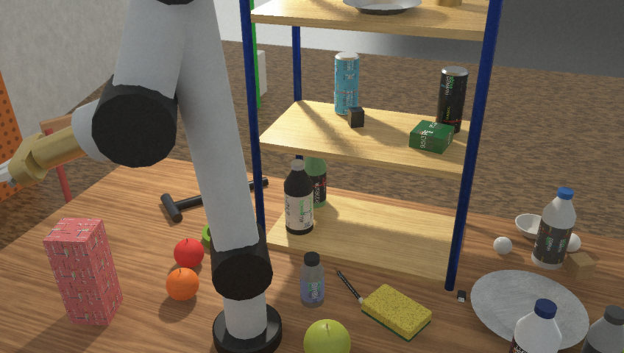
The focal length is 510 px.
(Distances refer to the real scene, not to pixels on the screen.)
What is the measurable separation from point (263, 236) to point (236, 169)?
0.574 feet

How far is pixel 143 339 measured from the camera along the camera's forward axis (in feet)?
3.14

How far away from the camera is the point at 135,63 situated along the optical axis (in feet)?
1.99

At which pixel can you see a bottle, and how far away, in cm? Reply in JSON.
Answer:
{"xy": [555, 231], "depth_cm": 106.4}

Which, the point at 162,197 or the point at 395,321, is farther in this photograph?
the point at 162,197

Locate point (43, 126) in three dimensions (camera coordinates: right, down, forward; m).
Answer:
(-1.005, -0.189, 1.927)

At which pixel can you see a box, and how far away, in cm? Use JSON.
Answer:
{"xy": [431, 137], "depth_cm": 99.1}

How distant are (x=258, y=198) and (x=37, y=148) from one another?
521 mm

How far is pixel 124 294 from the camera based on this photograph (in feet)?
3.48

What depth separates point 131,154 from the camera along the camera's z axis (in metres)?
0.62

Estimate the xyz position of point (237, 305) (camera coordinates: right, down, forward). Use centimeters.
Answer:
(-12.6, 21.8, 86.9)

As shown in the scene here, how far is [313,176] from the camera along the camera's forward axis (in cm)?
125.3

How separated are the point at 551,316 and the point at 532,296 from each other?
29.3 centimetres

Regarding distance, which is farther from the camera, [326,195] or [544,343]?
[326,195]

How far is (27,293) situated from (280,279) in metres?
0.52

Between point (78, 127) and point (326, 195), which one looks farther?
point (326, 195)

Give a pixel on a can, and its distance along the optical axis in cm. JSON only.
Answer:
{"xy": [452, 96], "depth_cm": 102.4}

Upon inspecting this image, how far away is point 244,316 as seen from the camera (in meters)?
0.88

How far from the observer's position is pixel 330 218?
4.142ft

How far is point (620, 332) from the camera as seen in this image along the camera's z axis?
0.78 m
